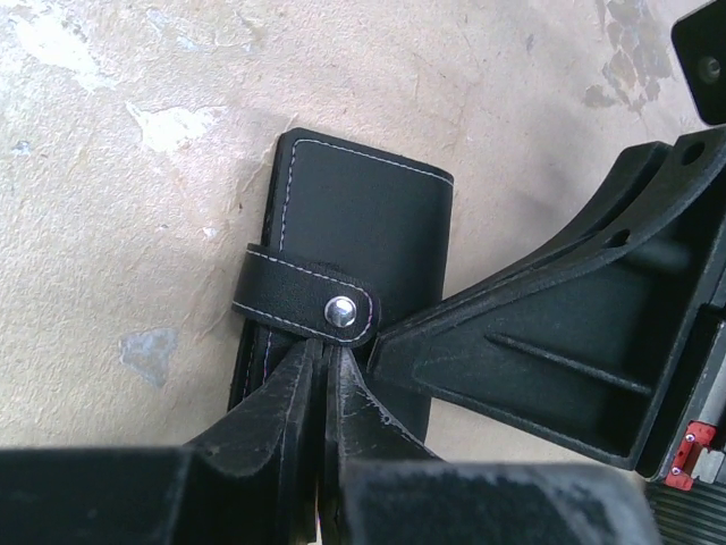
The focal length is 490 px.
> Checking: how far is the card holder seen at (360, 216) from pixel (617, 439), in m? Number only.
0.107
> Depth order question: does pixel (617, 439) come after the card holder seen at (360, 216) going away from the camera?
no
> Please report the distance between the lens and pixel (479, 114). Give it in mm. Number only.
232
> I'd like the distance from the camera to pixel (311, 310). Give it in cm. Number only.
14.8
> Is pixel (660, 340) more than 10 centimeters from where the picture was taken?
yes
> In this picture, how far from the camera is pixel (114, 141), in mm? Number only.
141
